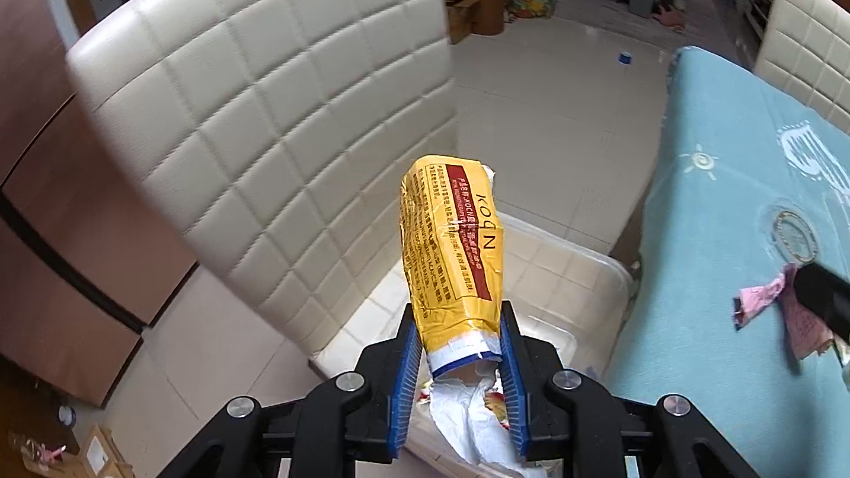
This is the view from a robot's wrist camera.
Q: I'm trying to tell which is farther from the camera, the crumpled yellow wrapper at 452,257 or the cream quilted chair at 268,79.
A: It's the cream quilted chair.
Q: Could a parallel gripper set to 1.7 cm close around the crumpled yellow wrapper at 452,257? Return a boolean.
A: False
